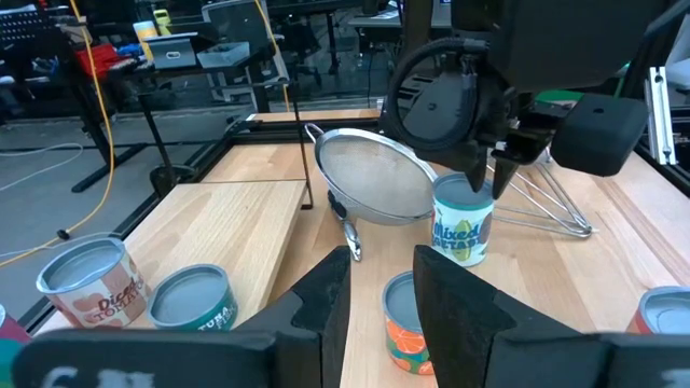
**teleop check: sideways distance from claw to the can near (94, 287)?**
21 cm left

**How close are the fingertips to the sieve, distance-wise?**
~38 cm

**Compute the distance along the gripper's forward axis from the finger tips to the can near (94, 287).**
~13 cm

**How much up or down, in end-effector terms, separates the jaws' aim from the can near (94, 287)?**
10 cm down

